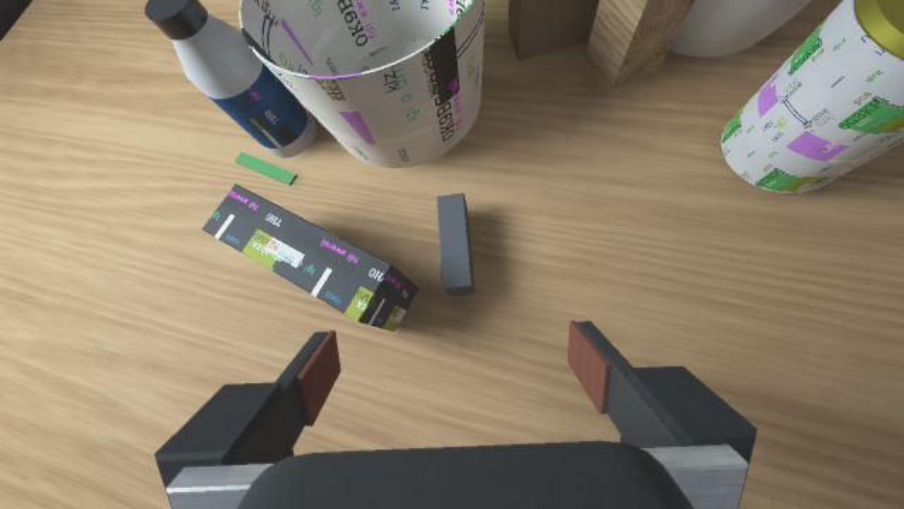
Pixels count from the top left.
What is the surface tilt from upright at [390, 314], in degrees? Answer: ~0°.
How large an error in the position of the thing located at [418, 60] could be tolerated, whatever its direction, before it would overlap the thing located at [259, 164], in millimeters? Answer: ~49 mm.
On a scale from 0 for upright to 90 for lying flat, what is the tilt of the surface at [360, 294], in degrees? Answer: ~90°.
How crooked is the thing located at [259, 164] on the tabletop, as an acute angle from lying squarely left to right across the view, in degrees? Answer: ~26°.
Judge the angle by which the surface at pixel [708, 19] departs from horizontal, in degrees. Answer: ~81°.
